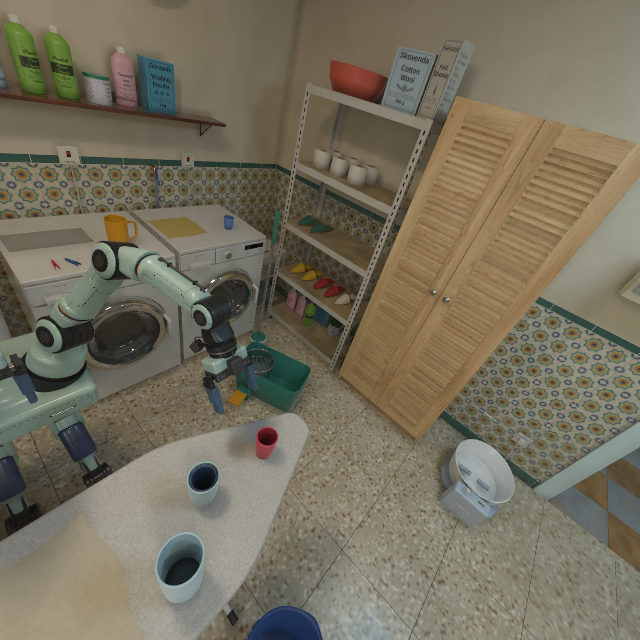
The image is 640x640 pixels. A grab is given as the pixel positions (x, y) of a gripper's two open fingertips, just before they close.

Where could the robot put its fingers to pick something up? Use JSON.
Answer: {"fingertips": [[251, 439], [279, 445]]}

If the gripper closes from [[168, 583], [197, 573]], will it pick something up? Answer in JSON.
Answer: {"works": false, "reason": "too_narrow"}

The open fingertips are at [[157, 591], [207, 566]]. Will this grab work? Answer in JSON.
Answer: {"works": true}

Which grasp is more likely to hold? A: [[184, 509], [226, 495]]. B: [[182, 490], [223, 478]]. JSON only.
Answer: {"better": "B", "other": "slips"}

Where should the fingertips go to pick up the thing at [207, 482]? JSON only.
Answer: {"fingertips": [[181, 486], [223, 479]]}

